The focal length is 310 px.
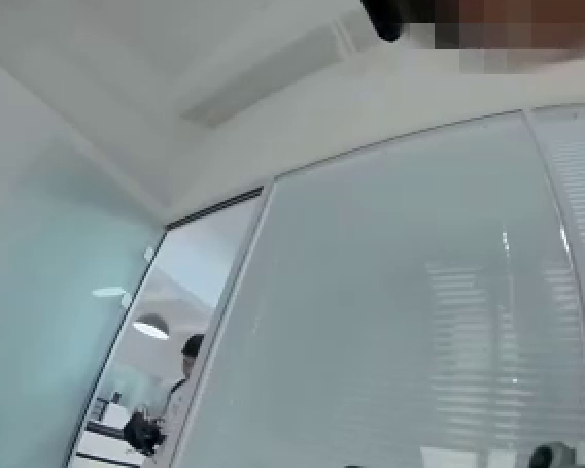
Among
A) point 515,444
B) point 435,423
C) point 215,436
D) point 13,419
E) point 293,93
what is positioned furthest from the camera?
point 293,93

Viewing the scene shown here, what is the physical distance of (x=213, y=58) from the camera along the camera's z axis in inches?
94.58

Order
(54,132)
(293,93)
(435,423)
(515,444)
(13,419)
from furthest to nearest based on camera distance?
(293,93) → (54,132) → (13,419) → (435,423) → (515,444)

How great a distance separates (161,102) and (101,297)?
170.1cm

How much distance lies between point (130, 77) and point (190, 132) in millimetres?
668

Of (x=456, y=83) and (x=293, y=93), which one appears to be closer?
(x=456, y=83)

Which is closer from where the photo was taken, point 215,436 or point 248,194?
point 215,436

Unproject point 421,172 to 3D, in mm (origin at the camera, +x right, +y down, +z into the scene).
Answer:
(453, -234, 1116)

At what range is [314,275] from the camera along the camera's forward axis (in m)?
1.05

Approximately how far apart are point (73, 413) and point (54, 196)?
4.151 ft

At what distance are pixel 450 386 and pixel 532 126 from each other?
96.3cm

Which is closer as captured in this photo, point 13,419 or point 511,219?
point 511,219

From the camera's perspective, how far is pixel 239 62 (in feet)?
7.99

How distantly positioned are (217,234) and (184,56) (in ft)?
5.12

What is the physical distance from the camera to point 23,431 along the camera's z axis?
1046 mm

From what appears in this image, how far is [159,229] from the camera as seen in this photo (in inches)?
84.81

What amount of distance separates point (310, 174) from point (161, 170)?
1395 mm

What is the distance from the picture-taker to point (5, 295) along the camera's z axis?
1.22 metres

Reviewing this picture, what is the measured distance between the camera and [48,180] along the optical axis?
1575mm

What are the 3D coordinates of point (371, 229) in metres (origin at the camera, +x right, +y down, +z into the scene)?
(0.263, -0.019, 1.051)

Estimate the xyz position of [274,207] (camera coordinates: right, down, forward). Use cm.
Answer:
(-7.9, -12.4, 146.5)

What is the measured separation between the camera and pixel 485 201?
2.939ft

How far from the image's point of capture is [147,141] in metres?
2.31
